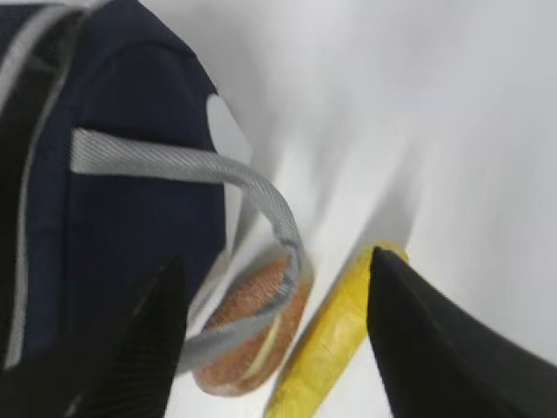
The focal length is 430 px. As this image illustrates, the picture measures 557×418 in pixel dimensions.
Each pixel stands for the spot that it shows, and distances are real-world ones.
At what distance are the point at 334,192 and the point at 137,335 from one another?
0.910 ft

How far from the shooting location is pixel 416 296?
0.09 metres

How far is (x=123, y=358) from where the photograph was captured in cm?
7.6

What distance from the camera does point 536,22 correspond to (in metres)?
0.33

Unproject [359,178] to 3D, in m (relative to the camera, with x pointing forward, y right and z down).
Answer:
(0.347, 0.064, -0.012)

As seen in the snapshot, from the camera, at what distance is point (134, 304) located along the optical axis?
0.294 feet

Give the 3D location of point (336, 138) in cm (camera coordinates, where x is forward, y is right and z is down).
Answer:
(35.1, 4.6, -4.5)

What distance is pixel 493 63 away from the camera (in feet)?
1.09

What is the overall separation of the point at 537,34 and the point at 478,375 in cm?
34.1

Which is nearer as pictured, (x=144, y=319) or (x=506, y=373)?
(x=506, y=373)

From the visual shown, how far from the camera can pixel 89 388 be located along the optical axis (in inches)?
2.47

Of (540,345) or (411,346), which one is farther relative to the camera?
(540,345)

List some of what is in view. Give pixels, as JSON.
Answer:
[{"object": "bread", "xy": [271, 345]}, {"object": "banana", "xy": [326, 349]}]

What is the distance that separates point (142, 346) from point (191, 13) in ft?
1.18

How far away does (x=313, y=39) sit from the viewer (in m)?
0.36

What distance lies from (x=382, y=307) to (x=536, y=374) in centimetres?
4.5

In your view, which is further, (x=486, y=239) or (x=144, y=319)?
(x=486, y=239)

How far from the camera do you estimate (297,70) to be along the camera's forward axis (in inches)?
14.13
